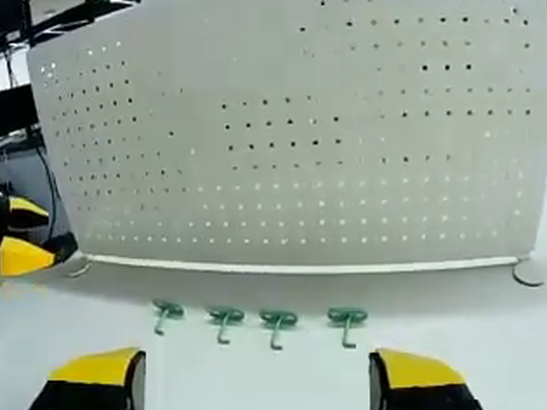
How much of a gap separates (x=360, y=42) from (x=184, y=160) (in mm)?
257

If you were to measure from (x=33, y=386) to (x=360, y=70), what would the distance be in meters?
0.513

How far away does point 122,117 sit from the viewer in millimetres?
451

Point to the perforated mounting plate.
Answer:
[316,138]

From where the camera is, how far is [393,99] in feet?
1.223

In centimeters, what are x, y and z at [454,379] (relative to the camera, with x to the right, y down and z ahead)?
(5.0, 4.8, 8.4)

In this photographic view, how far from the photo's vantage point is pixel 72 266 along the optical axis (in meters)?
0.568

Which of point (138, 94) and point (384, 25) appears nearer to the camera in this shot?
point (384, 25)

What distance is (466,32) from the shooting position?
32.2 centimetres

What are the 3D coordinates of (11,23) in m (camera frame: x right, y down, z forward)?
(-0.483, -0.332, 0.491)

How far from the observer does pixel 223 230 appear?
492 millimetres

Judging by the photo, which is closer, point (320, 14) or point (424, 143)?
point (320, 14)

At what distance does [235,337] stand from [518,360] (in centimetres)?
30.6

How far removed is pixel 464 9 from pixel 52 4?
4717 millimetres

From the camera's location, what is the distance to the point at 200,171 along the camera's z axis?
0.460 m

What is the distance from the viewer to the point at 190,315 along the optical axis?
1.430ft

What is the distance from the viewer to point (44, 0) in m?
3.360
